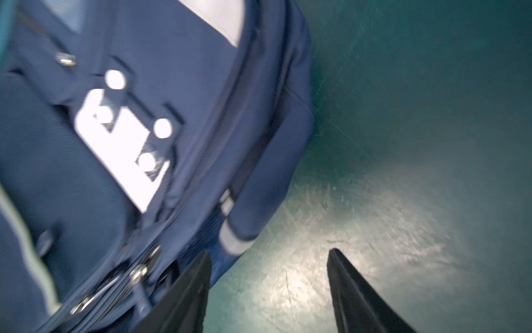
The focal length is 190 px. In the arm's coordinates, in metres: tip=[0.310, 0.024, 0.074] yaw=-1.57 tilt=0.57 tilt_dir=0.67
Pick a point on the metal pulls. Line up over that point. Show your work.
Metal pulls: pixel (138, 271)
Where the gripper would land: (293, 226)
Gap right in the image ≈ -0.122 m
Gap up in the image ≈ -0.040 m
Image right, in the arm's axes = (cos(yaw), sin(yaw)) = (cos(-1.57), sin(-1.57)) = (0.001, -1.000)
Image up, in the arm's axes = (-sin(yaw), cos(yaw)) = (1.000, 0.001)
Move = gap right × image right + gap up × image up = -0.122 × (0.001, -1.000) + (-0.040) × (1.000, 0.001) = (-0.040, 0.122) m
Goal = tip + move = (0.310, 0.024) + (-0.040, 0.122) = (0.270, 0.146) m
Distance to move = √((-0.040)² + 0.122²) = 0.128 m
Lined up already (within 0.02 m)? 0.128 ≥ 0.02, so no
